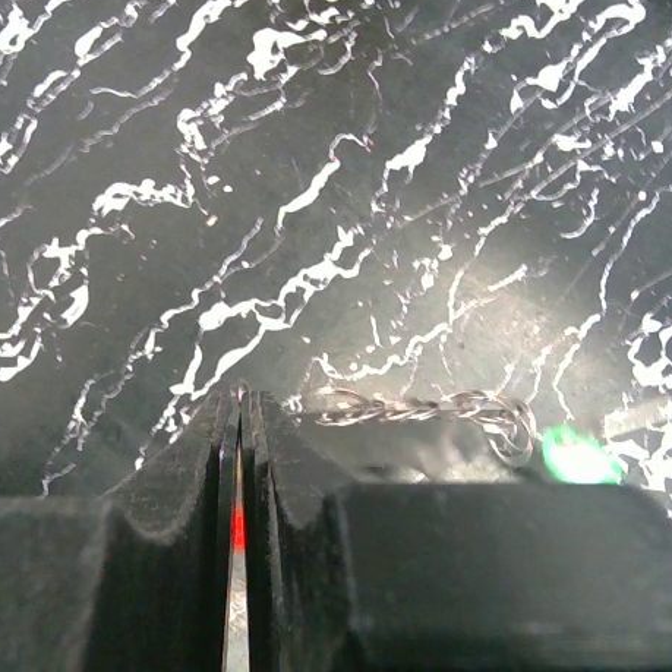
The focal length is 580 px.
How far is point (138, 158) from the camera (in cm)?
38.4
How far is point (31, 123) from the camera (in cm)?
39.7
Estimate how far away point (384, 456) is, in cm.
33.5
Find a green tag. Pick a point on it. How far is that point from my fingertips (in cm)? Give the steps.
Where the fingertips would meet: pixel (222, 391), depth ≈ 14.9 cm
Green tag: pixel (577, 458), depth ≈ 31.9 cm
Forward = object depth - fingertip depth = 31.9 - 14.9 = 17.0 cm
Right of the fingertips ≈ 18.9 cm
Down from the fingertips ≈ 5.8 cm
Distance = sqrt(forward^2 + right^2 + down^2) = sqrt(17.0^2 + 18.9^2 + 5.8^2) = 26.1 cm
